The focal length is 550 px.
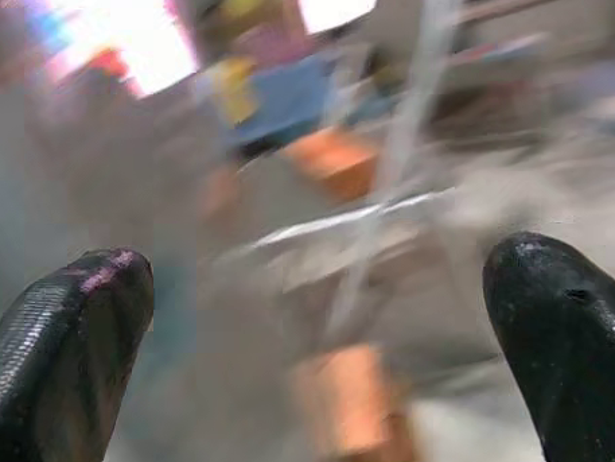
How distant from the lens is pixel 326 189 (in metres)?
0.995

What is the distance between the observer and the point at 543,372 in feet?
0.273

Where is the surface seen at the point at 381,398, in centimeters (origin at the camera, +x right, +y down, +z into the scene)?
(12.0, 27.3, 88.9)

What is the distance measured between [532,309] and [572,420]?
0.056ft

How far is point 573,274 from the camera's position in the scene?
81 mm

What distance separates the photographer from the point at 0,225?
21.4cm

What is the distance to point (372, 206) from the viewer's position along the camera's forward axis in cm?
94.3

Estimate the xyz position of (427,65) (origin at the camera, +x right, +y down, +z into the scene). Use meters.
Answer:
(0.174, -0.242, 0.812)

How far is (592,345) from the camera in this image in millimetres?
71

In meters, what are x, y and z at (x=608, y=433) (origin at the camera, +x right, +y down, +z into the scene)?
(0.038, 0.025, 0.069)

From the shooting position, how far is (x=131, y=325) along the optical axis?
90 millimetres

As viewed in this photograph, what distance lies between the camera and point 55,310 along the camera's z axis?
0.069m

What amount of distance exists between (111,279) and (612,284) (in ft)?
0.238

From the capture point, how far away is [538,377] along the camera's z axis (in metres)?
0.084
